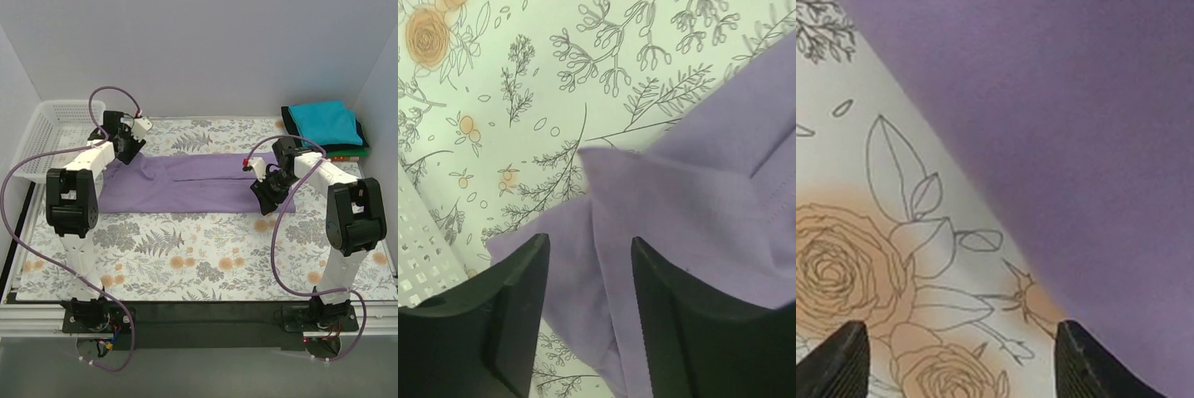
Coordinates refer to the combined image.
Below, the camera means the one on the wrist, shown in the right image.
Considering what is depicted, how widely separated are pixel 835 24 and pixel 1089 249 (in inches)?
2.84

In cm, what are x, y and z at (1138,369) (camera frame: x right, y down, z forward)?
(3.4, 4.0, 18.1)

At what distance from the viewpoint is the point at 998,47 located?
155mm

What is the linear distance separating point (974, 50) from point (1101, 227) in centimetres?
4.6

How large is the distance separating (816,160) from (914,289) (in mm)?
38

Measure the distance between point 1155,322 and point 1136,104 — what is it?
2.04 inches

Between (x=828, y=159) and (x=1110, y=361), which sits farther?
(x=828, y=159)

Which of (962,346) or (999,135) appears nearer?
(999,135)

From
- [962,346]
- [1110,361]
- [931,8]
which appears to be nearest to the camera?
[1110,361]

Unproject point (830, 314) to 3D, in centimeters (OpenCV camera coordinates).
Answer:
(-4.2, 3.0, 19.2)

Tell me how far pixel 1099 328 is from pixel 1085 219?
1.11 inches

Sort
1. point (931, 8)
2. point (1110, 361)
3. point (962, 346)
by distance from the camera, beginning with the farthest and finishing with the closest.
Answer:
point (962, 346) → point (931, 8) → point (1110, 361)

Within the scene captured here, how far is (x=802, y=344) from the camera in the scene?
198 millimetres

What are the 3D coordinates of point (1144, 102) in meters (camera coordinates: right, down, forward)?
(0.029, -0.019, 0.154)

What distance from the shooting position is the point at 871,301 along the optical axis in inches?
7.40

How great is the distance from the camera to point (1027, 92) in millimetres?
158

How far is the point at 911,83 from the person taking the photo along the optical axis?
16.2 cm

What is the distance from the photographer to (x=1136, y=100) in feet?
0.505

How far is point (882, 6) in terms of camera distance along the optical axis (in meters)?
0.156

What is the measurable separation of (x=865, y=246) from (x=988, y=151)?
0.131 ft

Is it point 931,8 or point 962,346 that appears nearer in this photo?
point 931,8

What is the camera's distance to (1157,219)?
0.537ft

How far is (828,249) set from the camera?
18.4 cm
